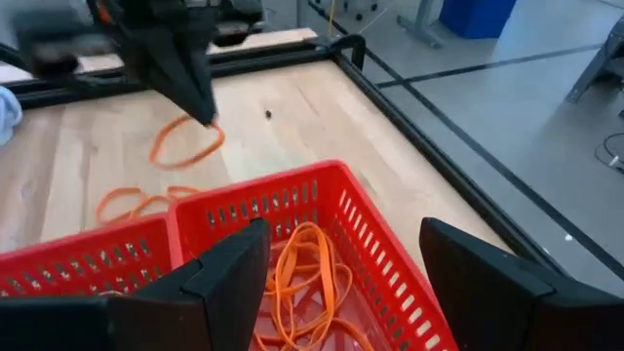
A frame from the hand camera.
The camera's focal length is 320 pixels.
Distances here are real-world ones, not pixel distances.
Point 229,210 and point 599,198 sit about seven feet from each other.
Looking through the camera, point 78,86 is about two feet away.
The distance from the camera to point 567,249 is five feet.
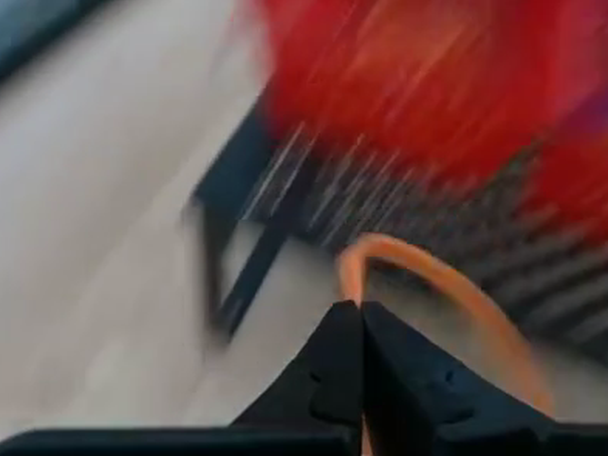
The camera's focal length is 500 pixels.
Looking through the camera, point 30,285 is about one foot away.
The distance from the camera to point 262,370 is one foot.
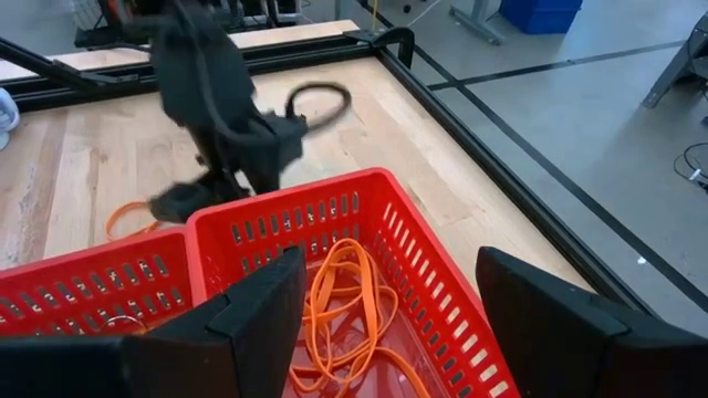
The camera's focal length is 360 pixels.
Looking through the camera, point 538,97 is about eight feet away.
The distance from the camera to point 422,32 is nine feet.
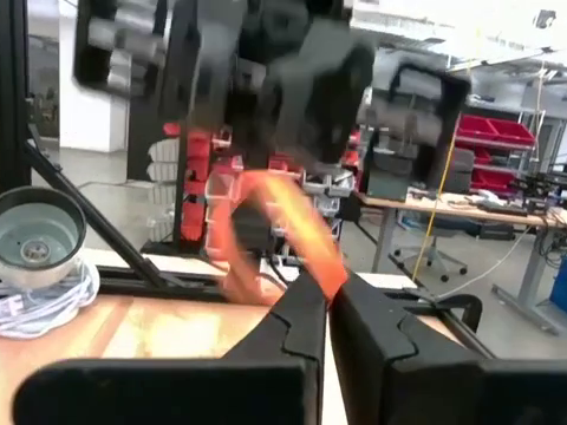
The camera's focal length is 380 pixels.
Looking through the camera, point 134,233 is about ten feet away.
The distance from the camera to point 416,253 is twelve feet.
